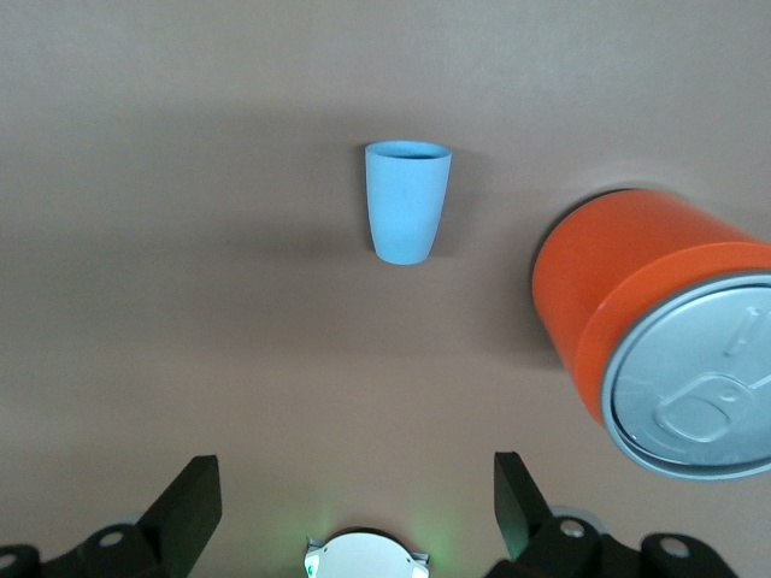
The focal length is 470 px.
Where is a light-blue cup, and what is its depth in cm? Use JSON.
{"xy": [407, 171], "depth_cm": 40.6}
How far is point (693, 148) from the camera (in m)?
0.436
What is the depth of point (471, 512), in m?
0.651
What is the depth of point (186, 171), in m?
0.488
